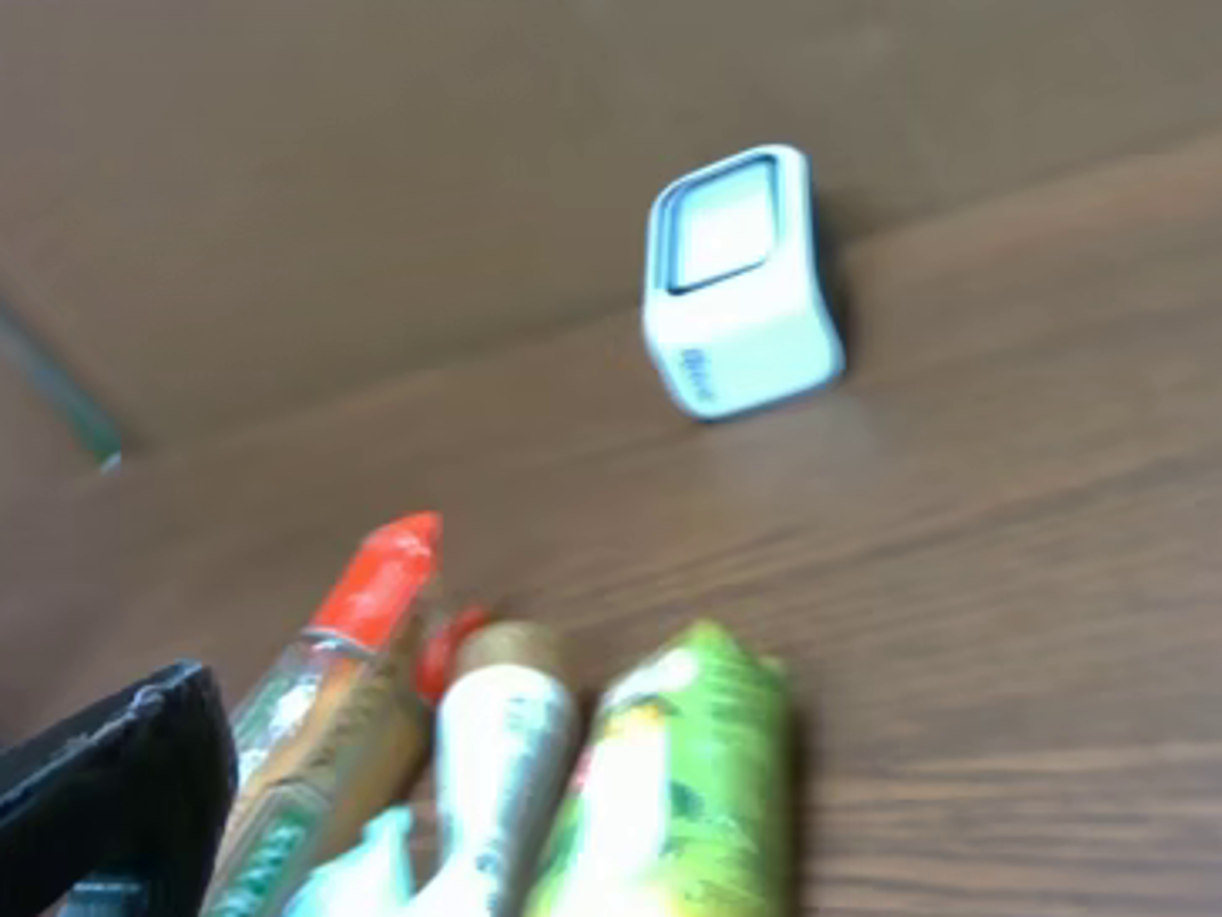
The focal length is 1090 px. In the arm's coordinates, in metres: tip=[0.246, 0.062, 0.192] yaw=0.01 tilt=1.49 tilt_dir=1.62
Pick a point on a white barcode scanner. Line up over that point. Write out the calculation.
White barcode scanner: pixel (740, 317)
Going straight down, the gripper lands: below the picture
Offset right in the picture ≈ -0.087 m
Offset up in the picture ≈ 0.400 m
Picture right, in the arm's axes = (cos(yaw), sin(yaw)) = (cos(0.01), sin(0.01)) = (1.000, 0.010)
Picture up, in the arm's axes = (-sin(yaw), cos(yaw)) = (-0.010, 1.000)
Move = offset right * picture right + offset up * picture up = -0.087 * (1.000, 0.010) + 0.400 * (-0.010, 1.000) = (-0.091, 0.399) m
New position = tip + move = (0.246, 0.062) + (-0.091, 0.399) = (0.155, 0.461) m
Length of the move = sqrt((-0.091)^2 + 0.399^2) = 0.409 m
Lined up already (within 0.02 m)? 0.409 >= 0.02, so no
